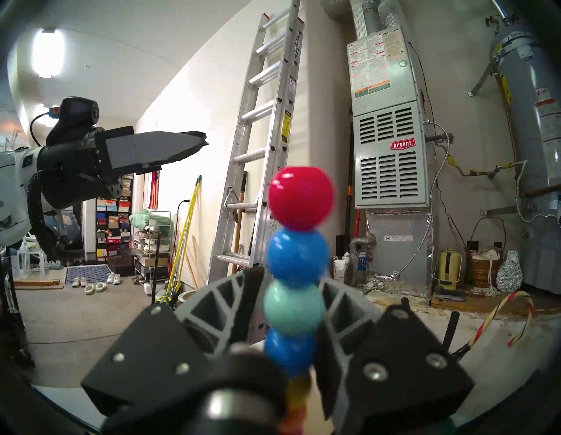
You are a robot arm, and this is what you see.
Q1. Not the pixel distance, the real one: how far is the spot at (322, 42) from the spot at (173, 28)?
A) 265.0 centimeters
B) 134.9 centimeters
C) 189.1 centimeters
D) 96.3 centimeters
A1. C

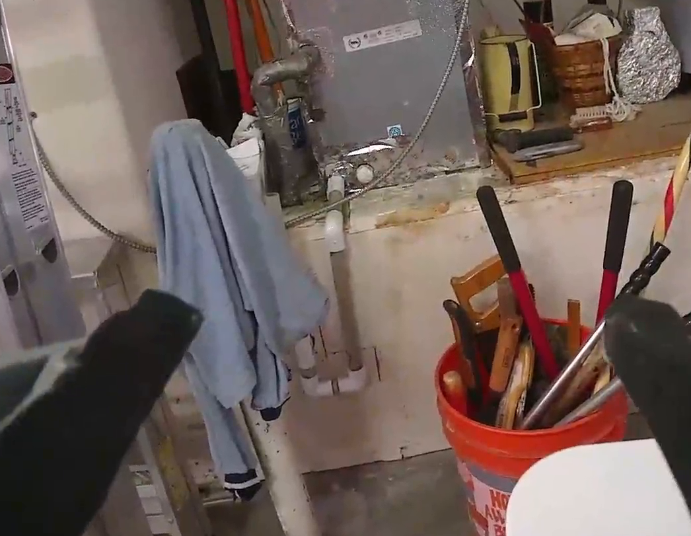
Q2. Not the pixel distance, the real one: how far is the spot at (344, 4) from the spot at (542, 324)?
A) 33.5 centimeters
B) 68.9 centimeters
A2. B

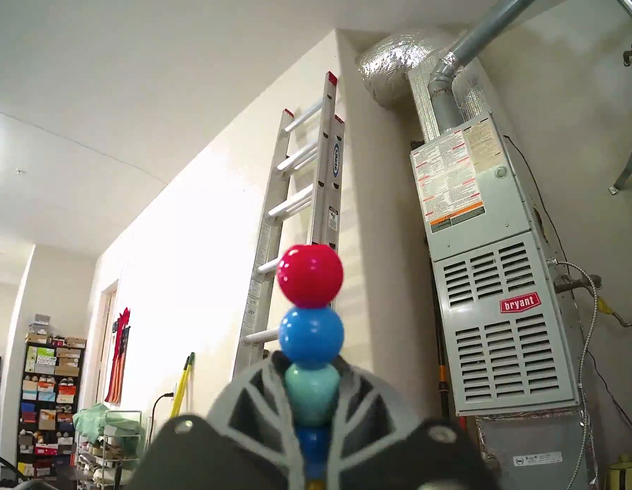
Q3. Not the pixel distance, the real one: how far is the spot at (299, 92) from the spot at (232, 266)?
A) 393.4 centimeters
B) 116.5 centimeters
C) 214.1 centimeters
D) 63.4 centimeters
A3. B

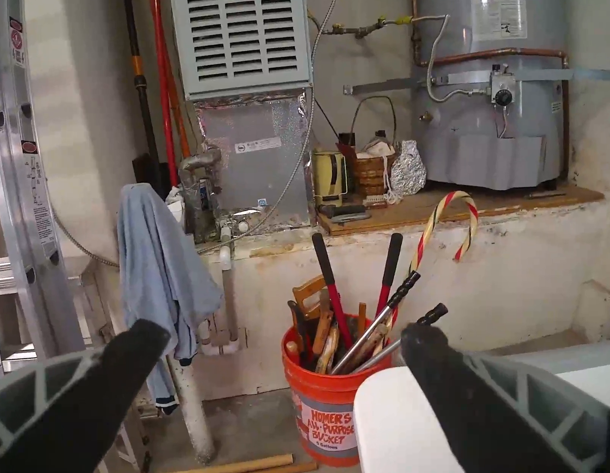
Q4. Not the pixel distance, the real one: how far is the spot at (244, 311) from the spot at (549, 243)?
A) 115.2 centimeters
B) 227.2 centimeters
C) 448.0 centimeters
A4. A

